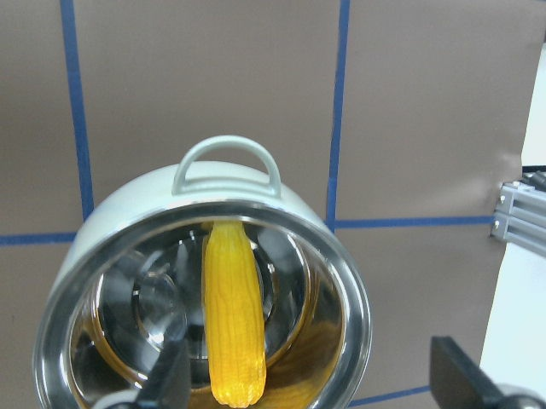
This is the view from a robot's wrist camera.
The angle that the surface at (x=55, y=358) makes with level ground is 19°.
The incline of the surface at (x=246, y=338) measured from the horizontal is 13°.
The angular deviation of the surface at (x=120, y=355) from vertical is 25°.
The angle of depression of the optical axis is 69°.
